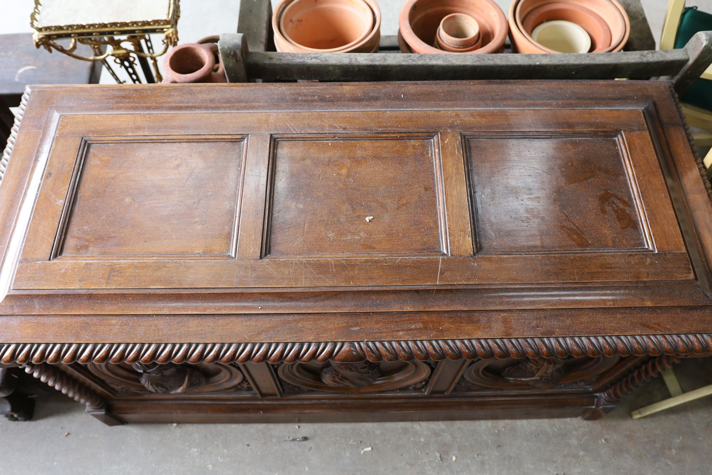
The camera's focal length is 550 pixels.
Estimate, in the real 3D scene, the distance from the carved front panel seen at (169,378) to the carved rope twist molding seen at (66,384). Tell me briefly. Roughly 0.9 feet.
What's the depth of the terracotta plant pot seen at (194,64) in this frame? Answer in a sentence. It's about 4.7 feet away.
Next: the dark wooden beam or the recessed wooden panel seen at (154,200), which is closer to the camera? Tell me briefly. The recessed wooden panel, by the look of it.
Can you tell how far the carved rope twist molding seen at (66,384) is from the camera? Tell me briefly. 4.5 feet, roughly.
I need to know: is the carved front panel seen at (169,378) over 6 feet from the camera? No.
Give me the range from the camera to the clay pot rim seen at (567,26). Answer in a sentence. The camera is 5.1 feet from the clay pot rim seen at (567,26).
